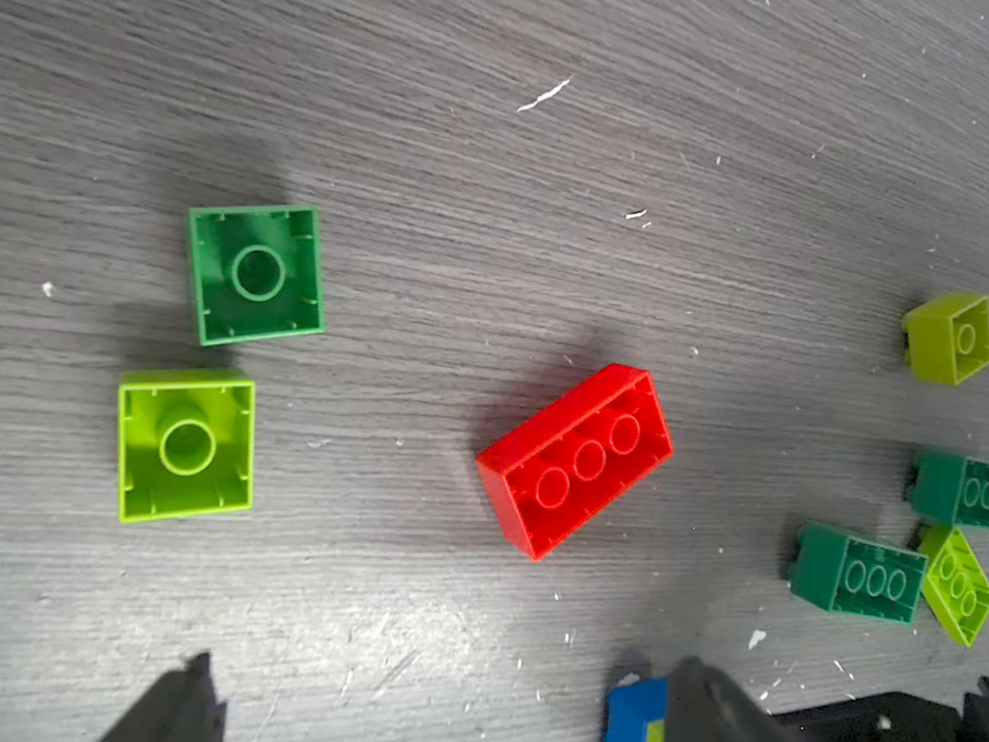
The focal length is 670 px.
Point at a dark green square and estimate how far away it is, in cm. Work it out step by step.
Position in the image: (253, 244)
Opposite edges: (193, 277), (319, 269)
Apparent size = sqrt((319 - 193)^2 + (277 - 269)^2) = 126 px
Physical size ≈ 3.2 cm
Depth = focal length * physical size / apparent size = 670 * 3.2 / 126 = 17.0 cm
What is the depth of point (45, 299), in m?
0.17
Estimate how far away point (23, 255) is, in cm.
16.8
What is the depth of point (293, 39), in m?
0.19
